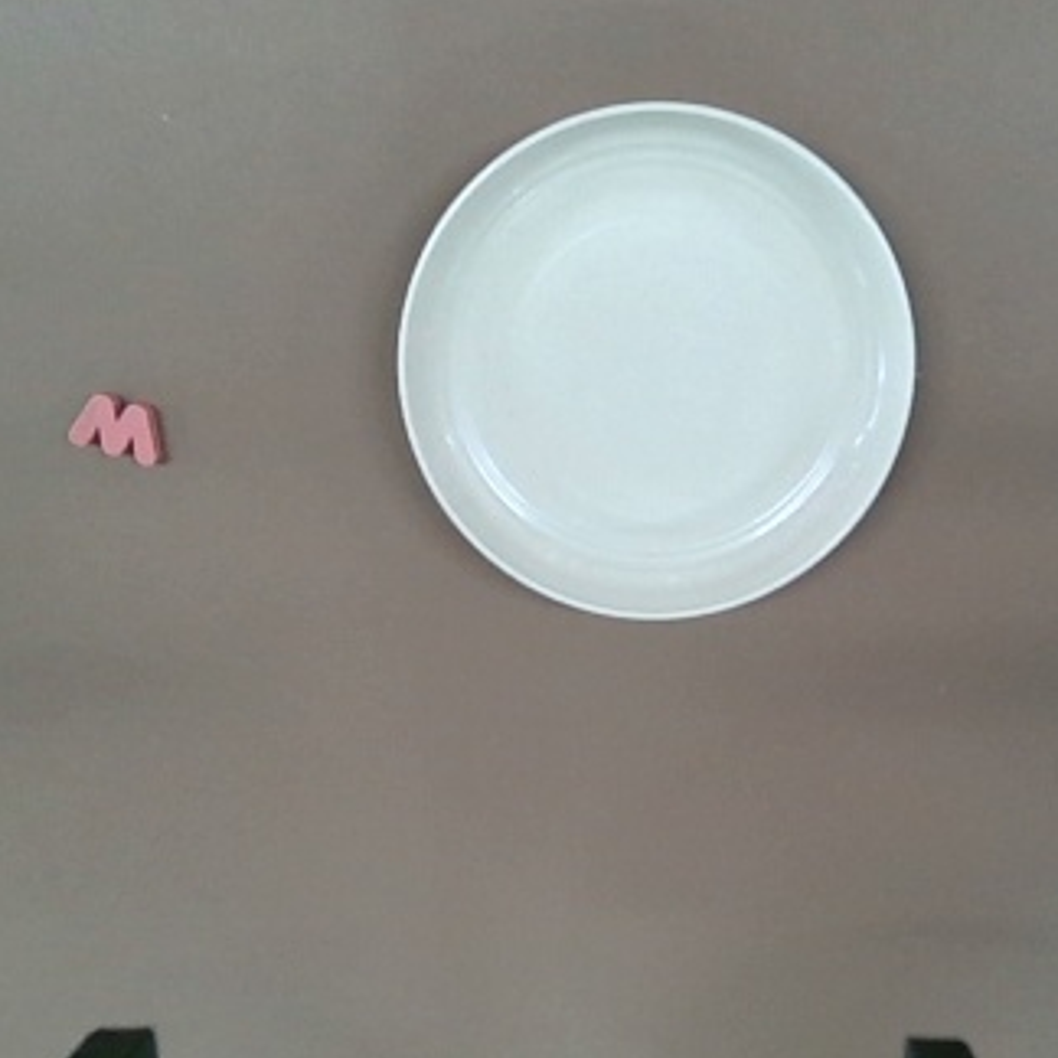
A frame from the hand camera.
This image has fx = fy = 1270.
Measured across, the beige plate near (657, 360) comes to 20.0 cm.
